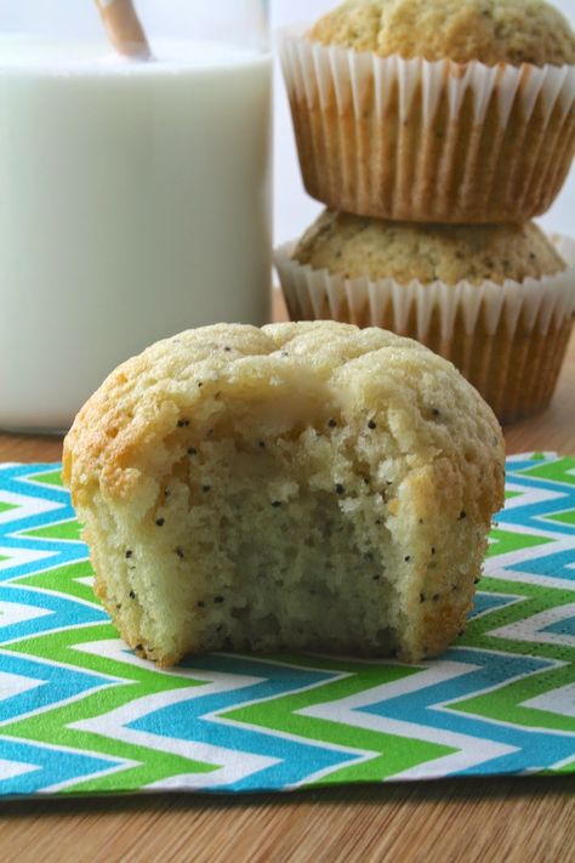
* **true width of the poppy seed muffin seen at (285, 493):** 0.068 m
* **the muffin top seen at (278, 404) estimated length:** 0.064 m
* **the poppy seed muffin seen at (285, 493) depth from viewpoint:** 0.321 m
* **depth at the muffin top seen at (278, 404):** 0.321 m
